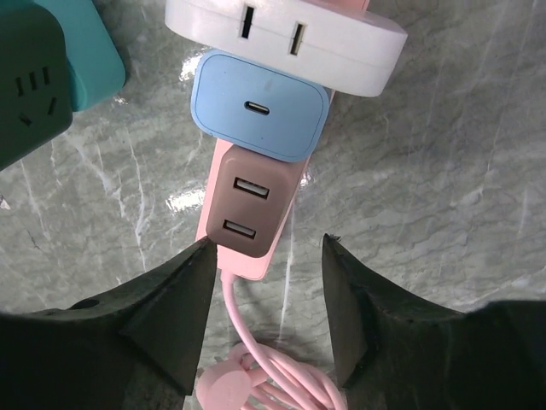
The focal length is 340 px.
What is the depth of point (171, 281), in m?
0.093
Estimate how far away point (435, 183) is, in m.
0.177
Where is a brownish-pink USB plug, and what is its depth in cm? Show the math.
Position in the image: (257, 185)
Edges: (215, 186), (286, 212)
Apparent size = √((286 − 215)² + (212 − 186)²) = 76 px
Physical size ≈ 2.6 cm
Depth = focal length × physical size ÷ apparent size = 340 × 2.6 ÷ 76 = 11.6 cm
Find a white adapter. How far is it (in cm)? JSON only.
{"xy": [338, 47], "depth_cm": 8.0}
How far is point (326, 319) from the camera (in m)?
0.237
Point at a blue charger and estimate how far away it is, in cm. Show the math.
Position in the image: (260, 108)
Edges: (194, 85), (322, 130)
Apparent size = √((322 − 194)² + (130 − 85)²) = 136 px
Physical size ≈ 4.2 cm
Depth = focal length × physical size ÷ apparent size = 340 × 4.2 ÷ 136 = 10.5 cm
